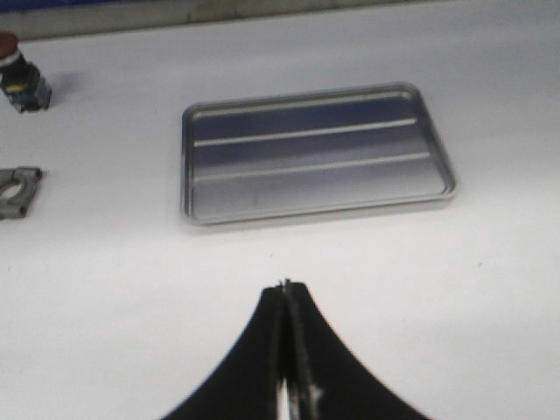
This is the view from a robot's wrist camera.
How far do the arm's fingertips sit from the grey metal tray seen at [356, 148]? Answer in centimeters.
30.2
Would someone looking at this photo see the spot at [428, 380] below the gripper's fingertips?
yes
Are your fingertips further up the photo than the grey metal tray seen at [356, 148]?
no
